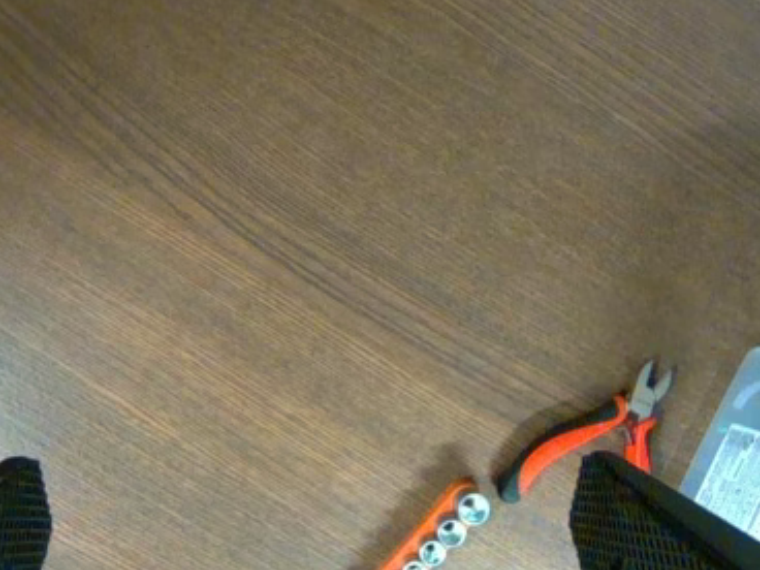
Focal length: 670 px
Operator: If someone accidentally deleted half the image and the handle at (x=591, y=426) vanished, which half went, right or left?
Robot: Right
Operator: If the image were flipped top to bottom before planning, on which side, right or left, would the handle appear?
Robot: Right
